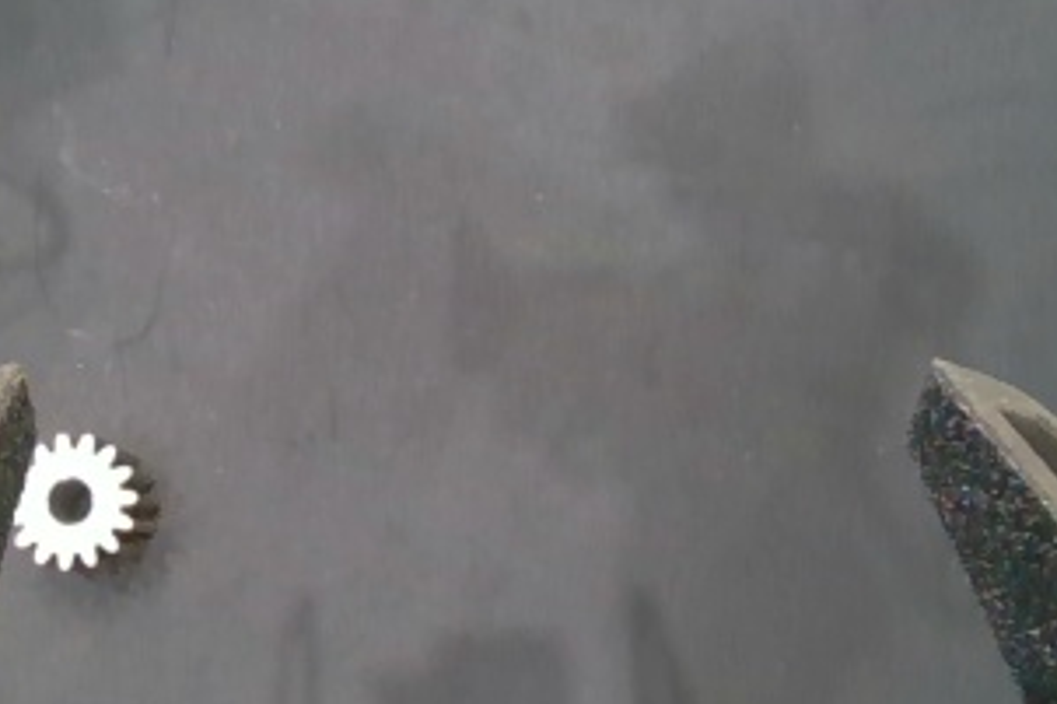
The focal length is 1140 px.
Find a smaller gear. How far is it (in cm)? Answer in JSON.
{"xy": [85, 520], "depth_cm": 34.6}
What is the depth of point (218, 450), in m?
0.371
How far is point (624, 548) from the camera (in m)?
0.354
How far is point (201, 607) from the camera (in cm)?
36.5
